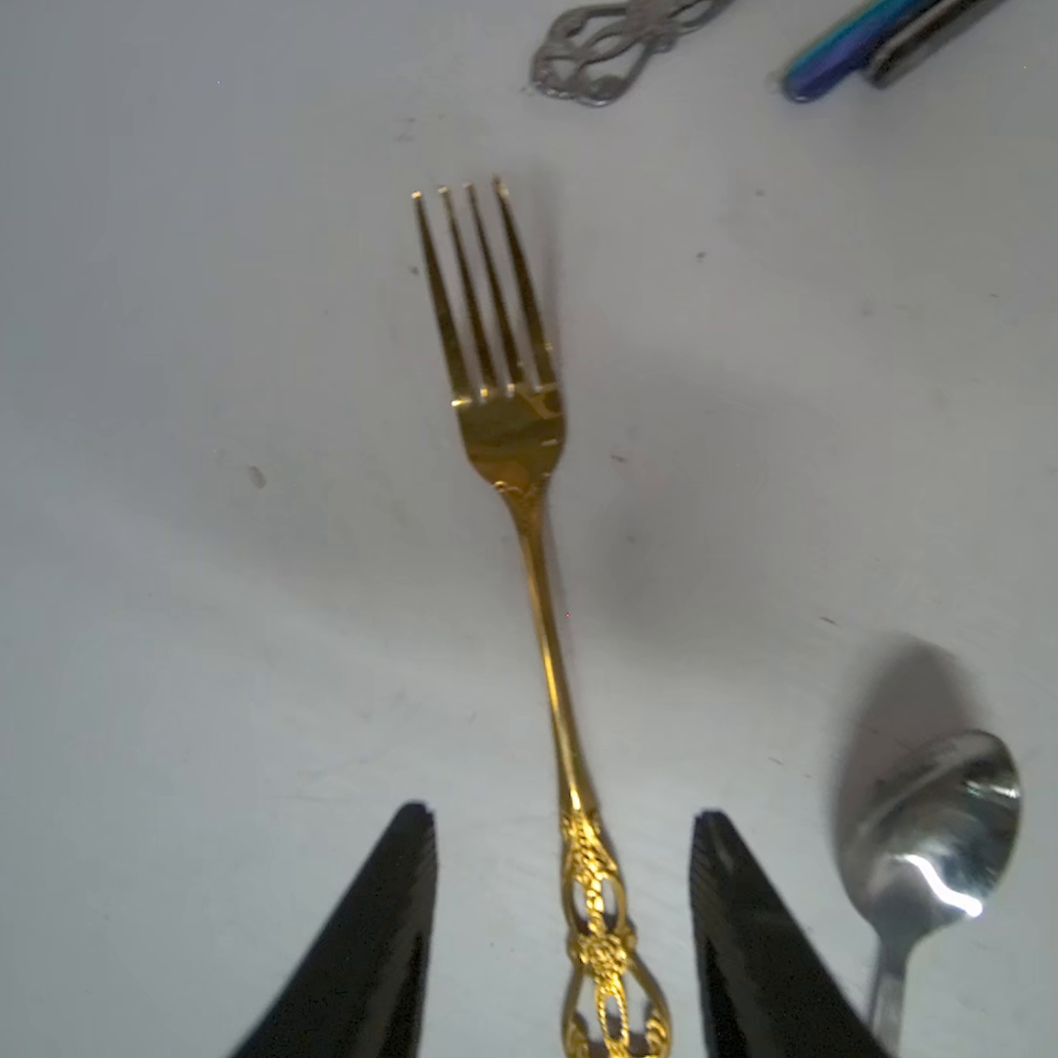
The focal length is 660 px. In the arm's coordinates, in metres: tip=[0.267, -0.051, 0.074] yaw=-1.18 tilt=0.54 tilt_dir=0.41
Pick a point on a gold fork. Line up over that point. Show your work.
Gold fork: at (526, 517)
Spot straight below the gripper: (573, 702)
Gap right in the image ≈ -0.012 m
Gap up in the image ≈ 0.043 m
Image right, in the arm's axes = (cos(yaw), sin(yaw)) = (cos(-1.18), sin(-1.18)) = (0.381, -0.925)
Image up, in the arm's axes = (-sin(yaw), cos(yaw)) = (0.925, 0.381)
Move = gap right × image right + gap up × image up = -0.012 × (0.381, -0.925) + 0.043 × (0.925, 0.381) = (0.035, 0.027) m
Target = tip + move = (0.267, -0.051) + (0.035, 0.027) = (0.302, -0.024) m
Length of the move = √(0.035² + 0.027²) = 0.044 m
Lined up before the move (within 0.02 m)? 0.044 ≥ 0.02, so no
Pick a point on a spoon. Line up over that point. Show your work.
Spoon: at (925, 825)
Spot straight below the gripper: (573, 702)
Gap right in the image ≈ 0.078 m
Gap up in the image ≈ -0.023 m
Image right, in the arm's axes = (cos(yaw), sin(yaw)) = (cos(-1.18), sin(-1.18)) = (0.381, -0.925)
Image up, in the arm's axes = (-sin(yaw), cos(yaw)) = (0.925, 0.381)
Move = gap right × image right + gap up × image up = 0.078 × (0.381, -0.925) + (-0.023) × (0.925, 0.381) = (0.008, -0.081) m
Target = tip + move = (0.267, -0.051) + (0.008, -0.081) = (0.275, -0.132) m
Length of the move = √(0.008² + (-0.081)²) = 0.081 m
Lined up before the move (within 0.02 m)? 0.081 ≥ 0.02, so no
